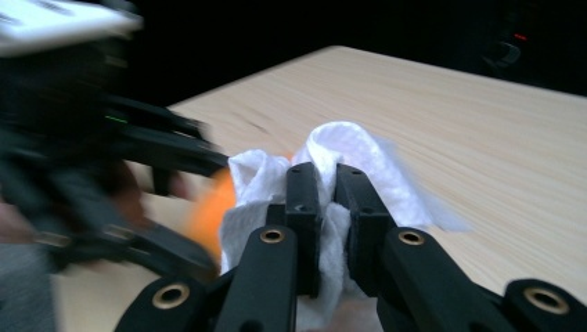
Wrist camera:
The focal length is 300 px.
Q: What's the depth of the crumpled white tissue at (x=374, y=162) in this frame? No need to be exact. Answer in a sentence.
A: Along the camera's viewing axis, the crumpled white tissue at (x=374, y=162) is 12 centimetres out.
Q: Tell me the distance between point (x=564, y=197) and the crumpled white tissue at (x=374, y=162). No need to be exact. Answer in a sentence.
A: The segment joining point (x=564, y=197) and the crumpled white tissue at (x=374, y=162) has a length of 26 centimetres.
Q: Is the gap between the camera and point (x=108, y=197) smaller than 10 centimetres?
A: Nope.
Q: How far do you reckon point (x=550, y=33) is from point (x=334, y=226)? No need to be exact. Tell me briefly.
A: Point (x=550, y=33) and point (x=334, y=226) are 201 centimetres apart.
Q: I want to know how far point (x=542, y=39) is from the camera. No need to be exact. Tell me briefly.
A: Looking through the camera, point (x=542, y=39) is about 153 centimetres away.
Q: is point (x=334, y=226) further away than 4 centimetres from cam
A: Yep.
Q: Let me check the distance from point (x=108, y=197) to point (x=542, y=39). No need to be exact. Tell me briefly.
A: Going straight from point (x=108, y=197) to point (x=542, y=39) covers 205 centimetres.
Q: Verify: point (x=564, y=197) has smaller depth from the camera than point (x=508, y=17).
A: Yep.
